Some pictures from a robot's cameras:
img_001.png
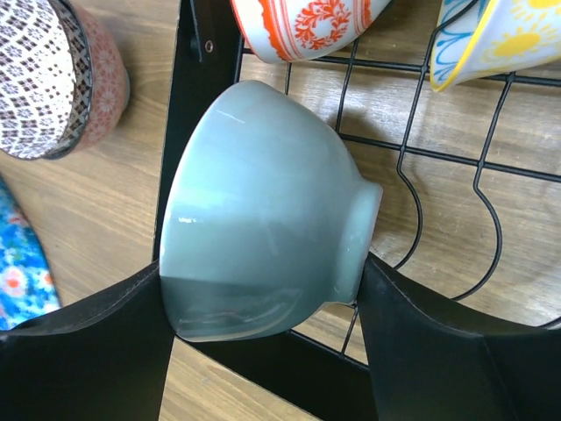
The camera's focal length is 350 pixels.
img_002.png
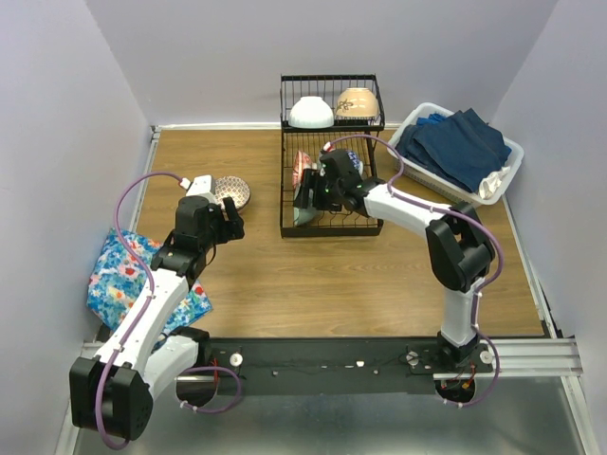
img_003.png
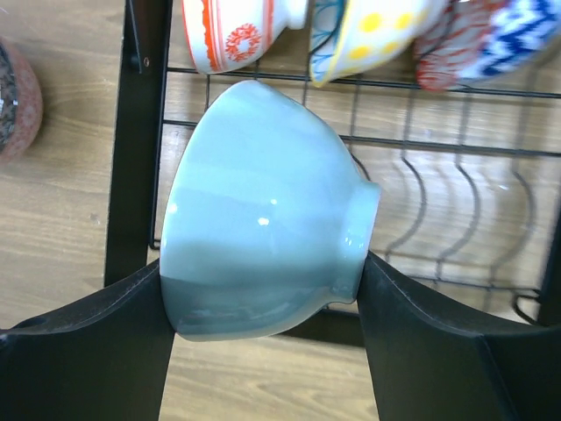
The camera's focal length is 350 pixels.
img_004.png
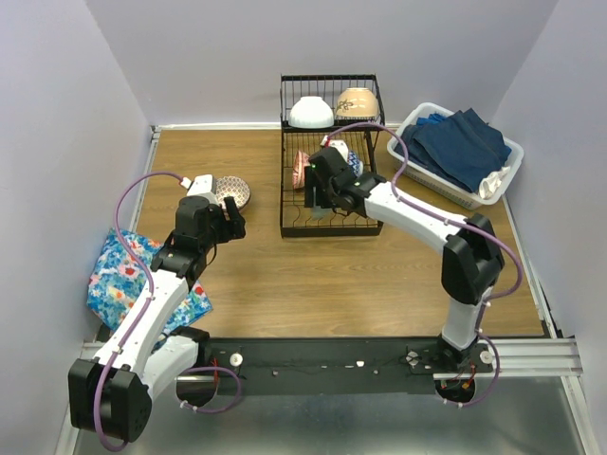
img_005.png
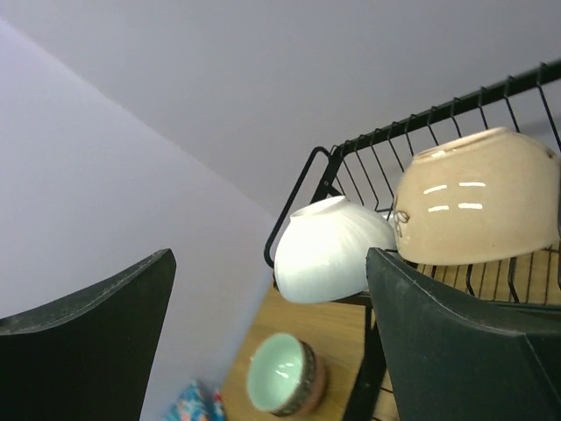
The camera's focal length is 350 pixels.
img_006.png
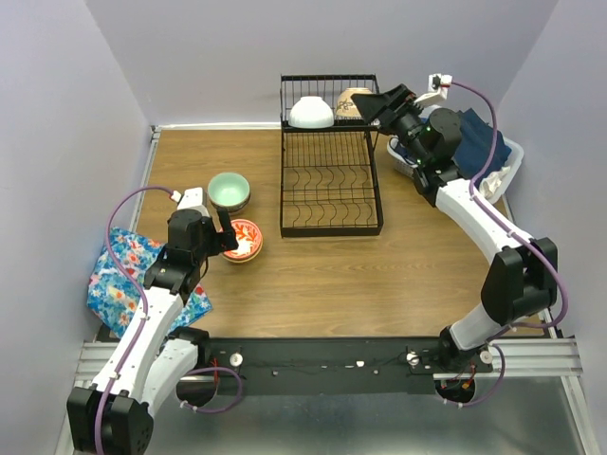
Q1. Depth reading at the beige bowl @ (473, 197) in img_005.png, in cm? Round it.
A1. Looks like 20 centimetres.

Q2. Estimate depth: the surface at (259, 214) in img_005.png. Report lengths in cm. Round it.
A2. The depth is 92 centimetres.

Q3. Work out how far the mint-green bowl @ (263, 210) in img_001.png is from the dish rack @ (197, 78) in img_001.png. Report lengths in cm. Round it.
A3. approx 10 centimetres

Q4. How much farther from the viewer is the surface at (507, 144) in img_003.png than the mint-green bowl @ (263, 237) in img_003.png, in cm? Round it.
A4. Depth difference is 13 centimetres.

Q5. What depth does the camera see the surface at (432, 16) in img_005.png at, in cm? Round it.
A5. Somewhere near 33 centimetres.

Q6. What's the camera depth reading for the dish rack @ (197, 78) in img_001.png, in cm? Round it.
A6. Somewhere near 18 centimetres.

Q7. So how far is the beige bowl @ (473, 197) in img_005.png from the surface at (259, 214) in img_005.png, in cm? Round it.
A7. Just about 74 centimetres.

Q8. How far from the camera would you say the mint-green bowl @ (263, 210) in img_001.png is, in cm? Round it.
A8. Around 11 centimetres.

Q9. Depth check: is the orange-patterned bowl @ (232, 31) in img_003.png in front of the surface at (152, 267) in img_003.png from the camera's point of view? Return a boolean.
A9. False

